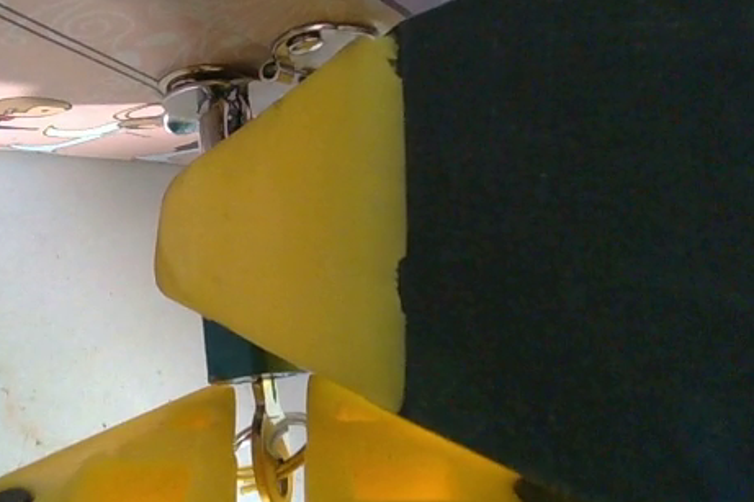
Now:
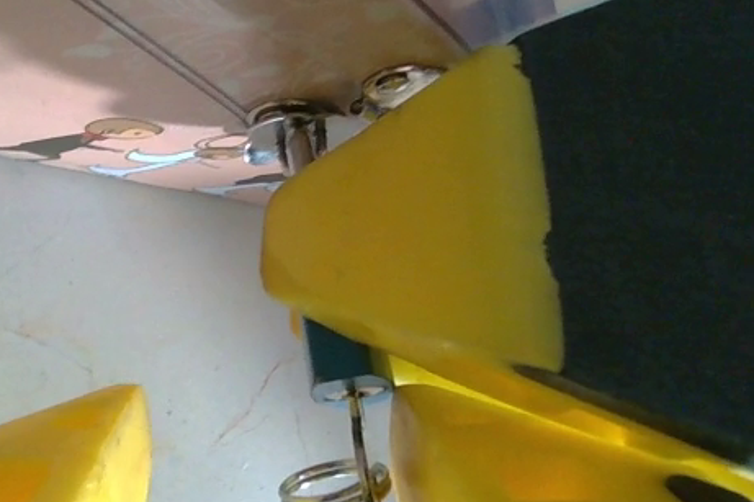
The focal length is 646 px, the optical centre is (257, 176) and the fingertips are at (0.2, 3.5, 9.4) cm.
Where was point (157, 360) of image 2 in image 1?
[89, 371]
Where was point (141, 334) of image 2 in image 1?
[68, 344]
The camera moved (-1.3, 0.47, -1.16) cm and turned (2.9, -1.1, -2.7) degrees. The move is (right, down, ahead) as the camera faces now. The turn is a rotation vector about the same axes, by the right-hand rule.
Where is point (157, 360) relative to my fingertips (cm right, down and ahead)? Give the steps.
In image 1: (89, 371)
Lens distortion: small
Without the rotation = (89, 371) rotated by (-2.9, 1.1, 2.7) degrees = (90, 398)
Parallax in x = 90 - 157 = -67 px
Pixels from centre = 90 - 257 = -167 px
Depth = (focal length * move right - pixels from centre * move ahead) / parallax = (646 * (-1.3) - (-167) * (-1.16)) / (-67) = (-839.8 - 193.72) / (-67) = -1033.52 / (-67) = 15.4 cm
Right of the camera = (x - centre x) * depth / focal length = (157 - 257) * 15.4 / 646 = -2.4 cm
Down from the camera = (y - centre y) * depth / focal length = (360 - 176) * 15.4 / 646 = 4.4 cm
From the fingertips = (right, down, depth) - fingertips = (-2.4, 4.4, 15.4) - (0.2, 3.5, 9.4) = (-2.6, 0.9, 6.0) cm
Between the fingers? no
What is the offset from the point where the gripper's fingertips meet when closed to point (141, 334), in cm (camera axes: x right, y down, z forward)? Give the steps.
In image 1: (68, 344)
Lens distortion: small
Without the rotation = (68, 344) rotated by (-2.9, 1.1, 2.7) degrees = (70, 369)
Parallax in x = 70 - 141 = -71 px
Pixels from centre = 70 - 257 = -187 px
Depth = (focal length * move right - pixels from centre * move ahead) / parallax = (646 * (-1.3) - (-187) * (-1.16)) / (-71) = (-839.8 - 216.92) / (-71) = -1056.72 / (-71) = 14.9 cm
Right of the camera = (x - centre x) * depth / focal length = (141 - 257) * 14.9 / 646 = -2.7 cm
Down from the camera = (y - centre y) * depth / focal length = (334 - 176) * 14.9 / 646 = 3.6 cm
From the fingertips = (right, down, depth) - fingertips = (-2.7, 3.6, 14.9) - (0.2, 3.5, 9.4) = (-2.9, 0.1, 5.5) cm
Between the fingers? no
